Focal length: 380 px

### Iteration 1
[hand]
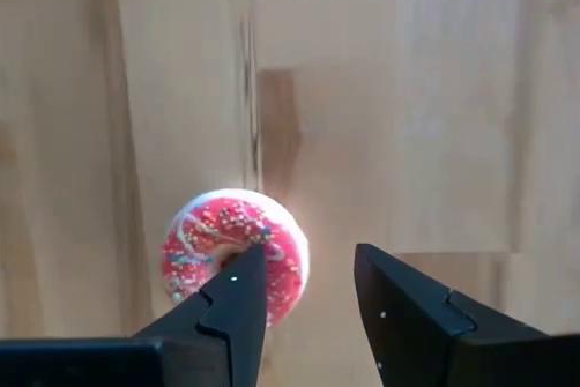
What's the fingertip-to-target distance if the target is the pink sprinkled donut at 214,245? 1.2 in

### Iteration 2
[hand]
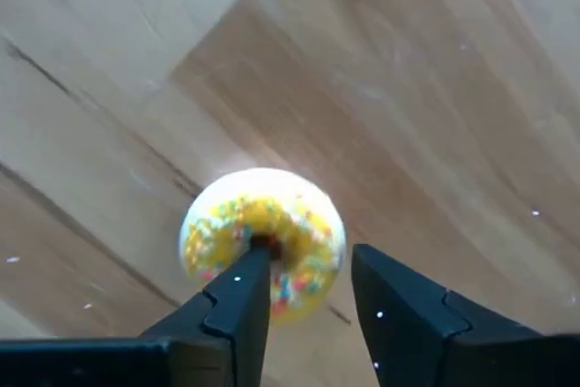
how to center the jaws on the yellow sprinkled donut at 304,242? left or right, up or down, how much left: 0.2 in, then up: 0.3 in
